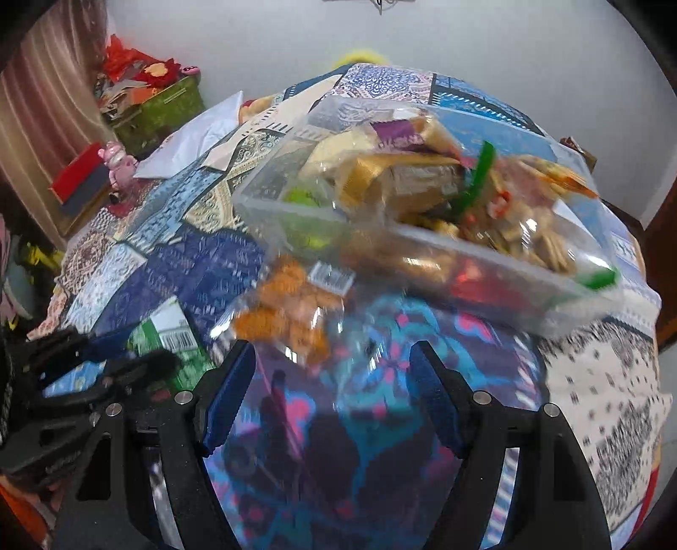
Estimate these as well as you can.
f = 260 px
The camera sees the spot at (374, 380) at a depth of 5.6 inches.
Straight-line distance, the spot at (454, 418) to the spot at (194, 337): 6.7 inches.
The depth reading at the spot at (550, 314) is 4.6 inches.
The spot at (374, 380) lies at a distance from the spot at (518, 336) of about 4.2 inches.
